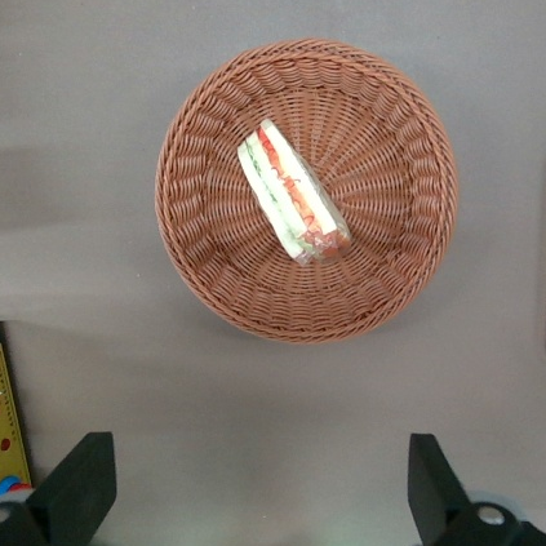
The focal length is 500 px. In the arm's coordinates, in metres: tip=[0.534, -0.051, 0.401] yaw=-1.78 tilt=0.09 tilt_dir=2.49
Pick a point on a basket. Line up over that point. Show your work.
Basket: at (355, 118)
Going straight down, the gripper lands at: (299, 263)
Error right in the picture ≈ 0.053 m
Error up in the picture ≈ 0.124 m
Picture right, in the arm's axes = (cos(yaw), sin(yaw)) = (cos(-1.78), sin(-1.78)) = (-0.208, -0.978)
Picture up, in the arm's axes = (-sin(yaw), cos(yaw)) = (0.978, -0.208)
Move = error right · picture right + error up · picture up = 0.053 · (-0.208, -0.978) + 0.124 · (0.978, -0.208) = (0.110, -0.078) m
Goal = tip + move = (0.534, -0.051) + (0.110, -0.078) = (0.644, -0.129) m
Length of the move = √(0.110² + (-0.078)²) = 0.135 m
Lined up before moving (within 0.02 m)? 0.135 ≥ 0.02, so no
